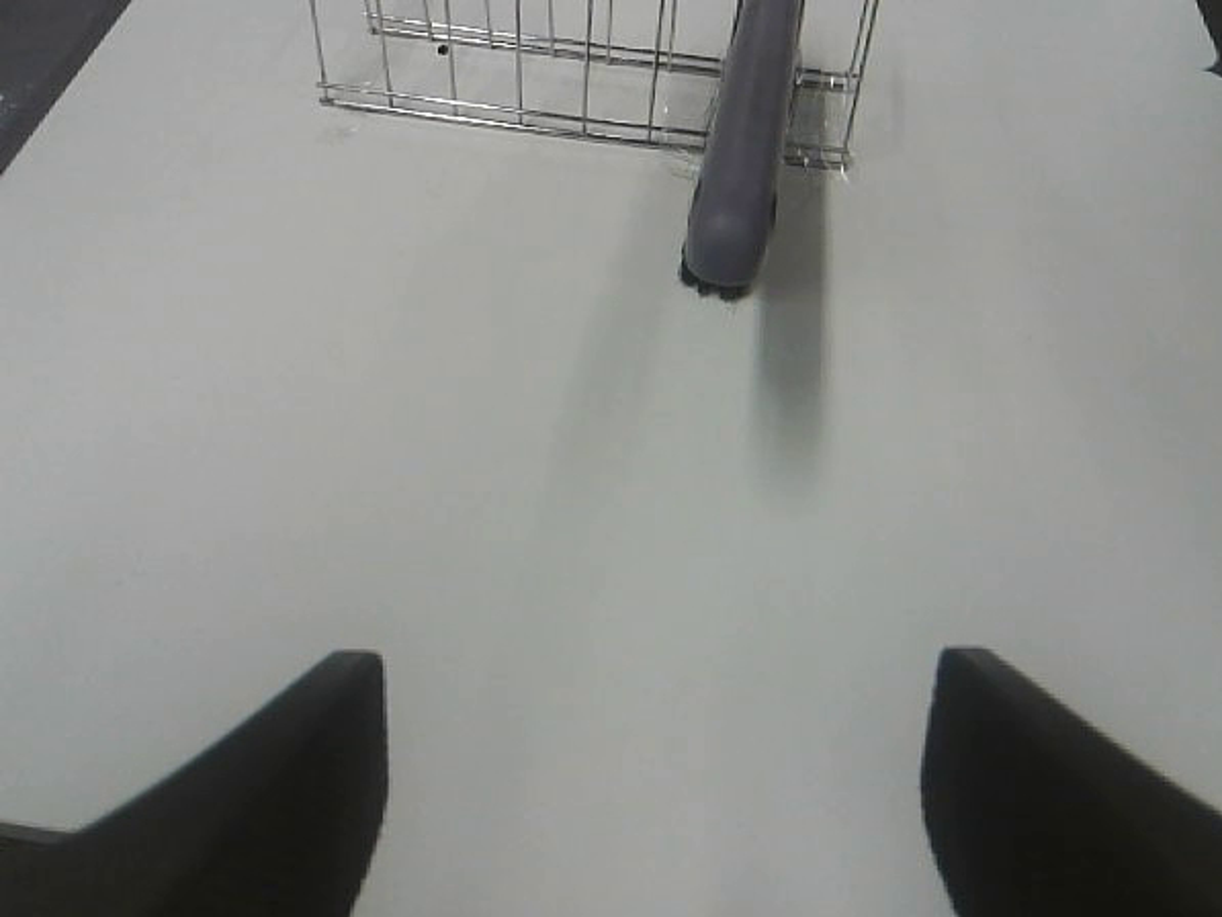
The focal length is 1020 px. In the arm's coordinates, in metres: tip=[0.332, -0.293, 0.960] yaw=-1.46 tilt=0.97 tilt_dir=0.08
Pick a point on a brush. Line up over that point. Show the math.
Brush: pixel (739, 144)
Where the gripper would land: below the image
Error right in the image ≈ 0.040 m
Error up in the image ≈ 0.251 m
Image right, in the arm's axes = (cos(yaw), sin(yaw)) = (cos(-1.46), sin(-1.46)) = (0.111, -0.994)
Image up, in the arm's axes = (-sin(yaw), cos(yaw)) = (0.994, 0.111)
Move = error right × image right + error up × image up = 0.040 × (0.111, -0.994) + 0.251 × (0.994, 0.111) = (0.254, -0.012) m
Goal = tip + move = (0.332, -0.293) + (0.254, -0.012) = (0.586, -0.305) m
Distance to move = √(0.254² + (-0.012)²) = 0.254 m
Lined up already (within 0.02 m)? 0.254 ≥ 0.02, so no
